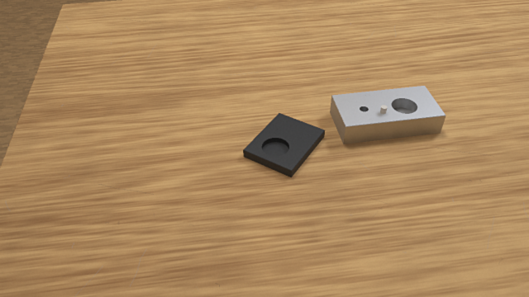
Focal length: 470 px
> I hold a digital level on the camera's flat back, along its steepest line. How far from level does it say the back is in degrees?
47 degrees
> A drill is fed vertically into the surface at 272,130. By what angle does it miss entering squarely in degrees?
0 degrees
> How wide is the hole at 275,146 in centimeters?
3.1 cm
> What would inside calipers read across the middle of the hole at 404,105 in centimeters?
3.0 cm
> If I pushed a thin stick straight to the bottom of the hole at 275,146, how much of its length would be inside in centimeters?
0.7 cm
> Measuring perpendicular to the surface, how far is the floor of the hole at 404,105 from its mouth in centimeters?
1.4 cm
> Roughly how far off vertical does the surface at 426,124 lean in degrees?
0 degrees
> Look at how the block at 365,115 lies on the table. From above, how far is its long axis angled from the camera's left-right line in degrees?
9 degrees
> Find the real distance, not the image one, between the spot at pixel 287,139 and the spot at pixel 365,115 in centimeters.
9.4 cm
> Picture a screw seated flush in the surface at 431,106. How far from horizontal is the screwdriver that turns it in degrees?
90 degrees
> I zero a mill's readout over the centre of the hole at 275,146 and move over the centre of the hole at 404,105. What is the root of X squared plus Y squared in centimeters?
16.0 cm
